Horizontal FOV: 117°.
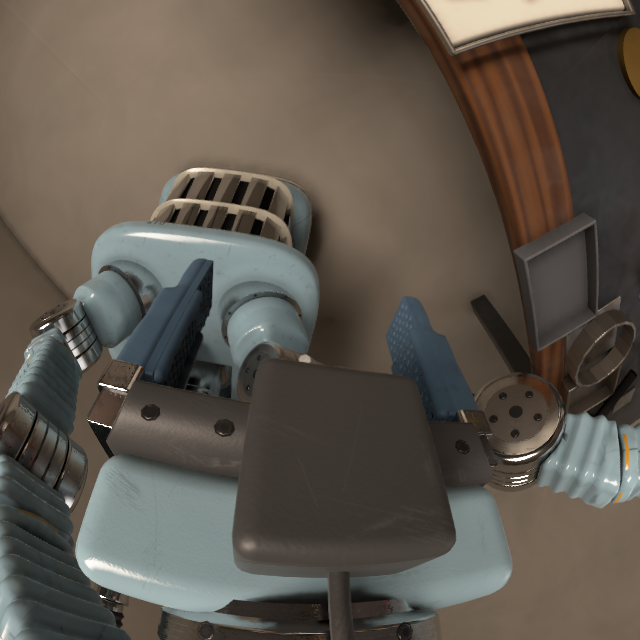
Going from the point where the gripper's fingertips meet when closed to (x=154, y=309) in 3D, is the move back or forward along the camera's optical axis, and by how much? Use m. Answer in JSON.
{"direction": "back", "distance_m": 0.053}

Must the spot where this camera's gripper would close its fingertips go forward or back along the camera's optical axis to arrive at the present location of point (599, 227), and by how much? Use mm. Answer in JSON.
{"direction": "forward", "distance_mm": 82}

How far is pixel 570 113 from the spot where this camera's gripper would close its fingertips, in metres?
0.294

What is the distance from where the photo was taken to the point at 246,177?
2.371 feet

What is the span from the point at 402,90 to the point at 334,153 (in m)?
0.287

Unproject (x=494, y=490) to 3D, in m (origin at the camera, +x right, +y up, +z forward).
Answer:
(0.931, -0.910, 1.326)

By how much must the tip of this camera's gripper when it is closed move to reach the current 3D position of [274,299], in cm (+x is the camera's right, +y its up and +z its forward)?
(-7.3, 2.6, 39.4)

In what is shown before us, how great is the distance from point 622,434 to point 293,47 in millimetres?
1034

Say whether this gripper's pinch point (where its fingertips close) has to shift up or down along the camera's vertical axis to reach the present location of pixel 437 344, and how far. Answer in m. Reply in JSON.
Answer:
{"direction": "down", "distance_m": 0.020}

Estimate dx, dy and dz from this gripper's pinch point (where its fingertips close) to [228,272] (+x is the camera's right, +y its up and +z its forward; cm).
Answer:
(-16.2, 7.8, 40.1)

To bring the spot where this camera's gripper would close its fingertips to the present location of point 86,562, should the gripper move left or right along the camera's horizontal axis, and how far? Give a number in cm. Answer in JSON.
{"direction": "left", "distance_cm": 3.4}

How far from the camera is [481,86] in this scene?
0.569 ft

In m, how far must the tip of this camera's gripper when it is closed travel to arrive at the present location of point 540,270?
0.266

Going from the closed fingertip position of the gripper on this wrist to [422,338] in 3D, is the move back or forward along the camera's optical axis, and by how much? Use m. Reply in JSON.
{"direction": "back", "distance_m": 0.029}

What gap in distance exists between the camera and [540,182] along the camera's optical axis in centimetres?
21.7

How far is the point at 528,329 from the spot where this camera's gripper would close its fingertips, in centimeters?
30.3

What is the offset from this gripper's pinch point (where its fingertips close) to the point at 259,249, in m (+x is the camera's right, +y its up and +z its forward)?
(-0.101, 0.116, 0.386)

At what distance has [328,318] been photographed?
3.948 feet

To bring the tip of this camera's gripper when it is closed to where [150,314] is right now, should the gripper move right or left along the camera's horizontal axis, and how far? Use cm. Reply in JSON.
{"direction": "left", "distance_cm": 5.4}

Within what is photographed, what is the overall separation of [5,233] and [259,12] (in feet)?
4.381
